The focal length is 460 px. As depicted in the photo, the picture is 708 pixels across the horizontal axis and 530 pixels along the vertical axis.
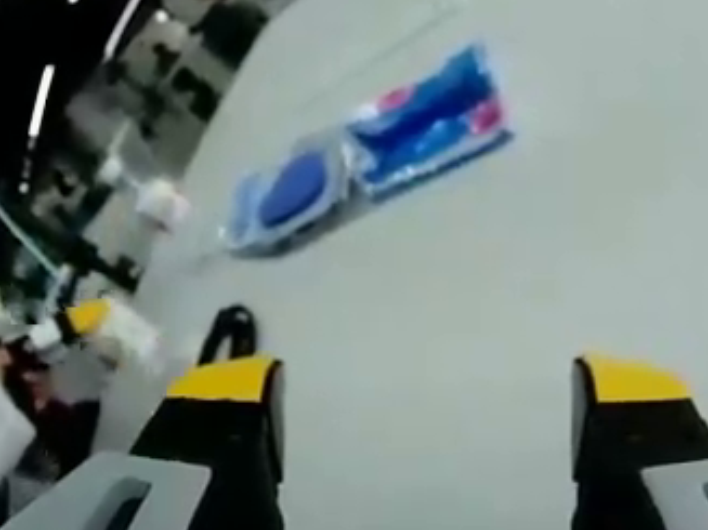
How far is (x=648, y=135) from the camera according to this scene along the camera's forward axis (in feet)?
0.618

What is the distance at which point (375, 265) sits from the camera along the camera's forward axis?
0.316 metres

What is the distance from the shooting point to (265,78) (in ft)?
2.683

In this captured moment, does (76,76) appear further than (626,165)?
Yes

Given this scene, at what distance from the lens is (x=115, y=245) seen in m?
2.167

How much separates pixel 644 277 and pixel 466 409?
0.104 meters

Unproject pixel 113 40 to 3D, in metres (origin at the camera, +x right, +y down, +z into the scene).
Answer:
(-2.719, -2.232, 4.059)

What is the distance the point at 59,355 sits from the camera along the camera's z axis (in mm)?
397

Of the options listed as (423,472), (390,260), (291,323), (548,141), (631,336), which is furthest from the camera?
(291,323)

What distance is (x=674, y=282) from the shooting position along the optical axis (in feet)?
0.514

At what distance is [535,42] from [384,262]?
19.2 centimetres

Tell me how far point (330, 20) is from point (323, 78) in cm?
20.2

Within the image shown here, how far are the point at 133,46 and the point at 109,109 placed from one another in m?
0.792

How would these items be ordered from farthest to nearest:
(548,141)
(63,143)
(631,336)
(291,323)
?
(63,143)
(291,323)
(548,141)
(631,336)

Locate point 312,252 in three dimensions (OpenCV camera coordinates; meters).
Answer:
(-0.034, -0.010, 0.387)

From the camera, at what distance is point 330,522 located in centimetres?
24.5

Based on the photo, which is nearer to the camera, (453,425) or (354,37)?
(453,425)

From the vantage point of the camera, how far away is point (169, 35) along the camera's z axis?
4014 millimetres

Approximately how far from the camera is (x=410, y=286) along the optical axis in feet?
0.924

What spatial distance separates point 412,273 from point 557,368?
120 millimetres

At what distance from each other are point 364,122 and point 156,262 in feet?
1.920

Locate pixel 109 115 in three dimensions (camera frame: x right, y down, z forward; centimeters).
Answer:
(-285.9, -151.6, 452.2)

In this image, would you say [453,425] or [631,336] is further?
[453,425]
